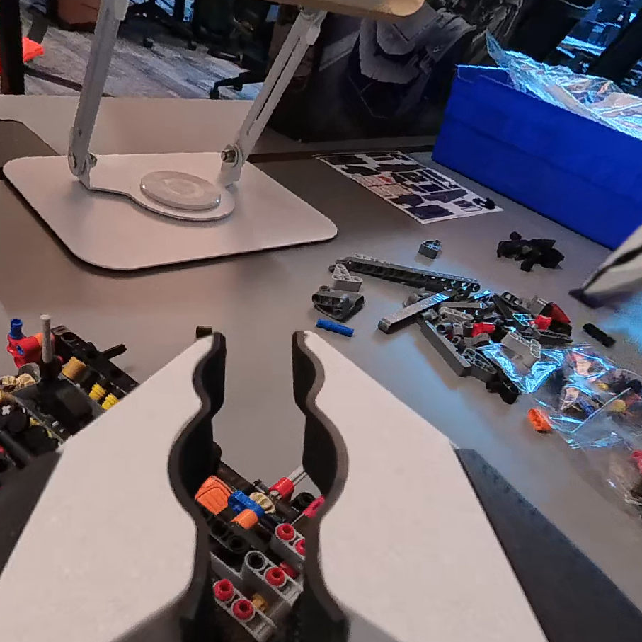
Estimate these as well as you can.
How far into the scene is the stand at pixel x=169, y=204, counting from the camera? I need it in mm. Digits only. 425
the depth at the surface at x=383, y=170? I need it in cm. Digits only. 67.0
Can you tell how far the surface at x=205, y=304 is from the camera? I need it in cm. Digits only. 34.9
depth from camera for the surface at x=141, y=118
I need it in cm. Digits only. 59.6
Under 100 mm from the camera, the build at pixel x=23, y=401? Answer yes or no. no
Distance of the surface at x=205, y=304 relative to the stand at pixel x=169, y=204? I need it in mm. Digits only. 115
